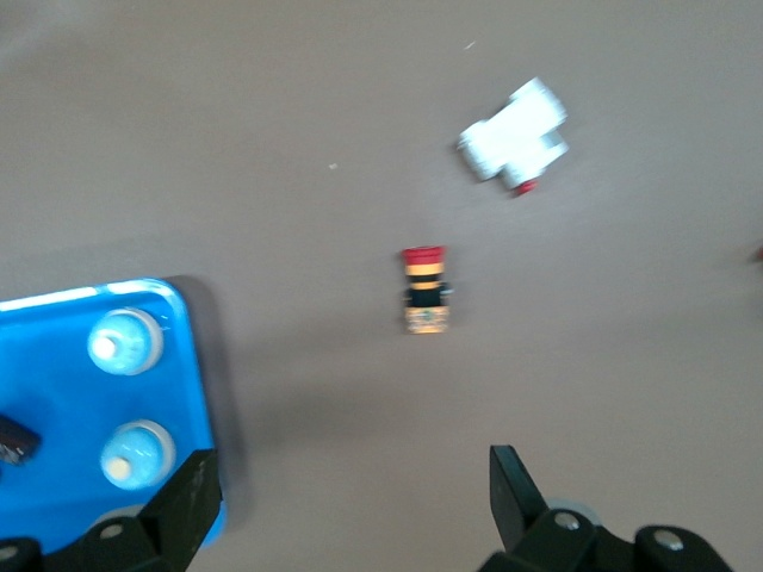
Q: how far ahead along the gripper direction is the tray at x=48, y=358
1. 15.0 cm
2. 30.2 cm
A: 2. 30.2 cm
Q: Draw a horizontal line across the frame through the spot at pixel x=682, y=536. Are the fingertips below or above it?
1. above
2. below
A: 1. above
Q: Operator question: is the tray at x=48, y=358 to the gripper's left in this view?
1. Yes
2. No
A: 1. Yes
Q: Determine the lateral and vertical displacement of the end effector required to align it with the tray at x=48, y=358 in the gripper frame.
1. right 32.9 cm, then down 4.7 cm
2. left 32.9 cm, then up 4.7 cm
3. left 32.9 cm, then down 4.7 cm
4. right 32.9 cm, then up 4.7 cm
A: 3. left 32.9 cm, then down 4.7 cm
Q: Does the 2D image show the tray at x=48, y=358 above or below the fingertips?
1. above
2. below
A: 1. above
